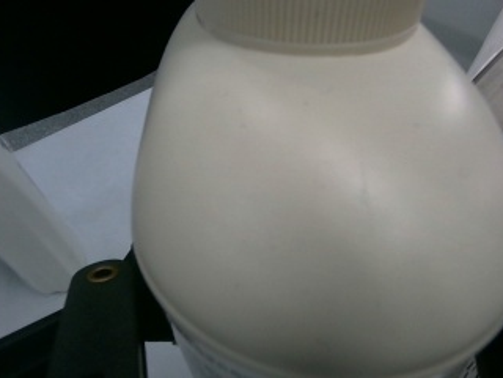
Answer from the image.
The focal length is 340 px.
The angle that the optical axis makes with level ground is 51°.
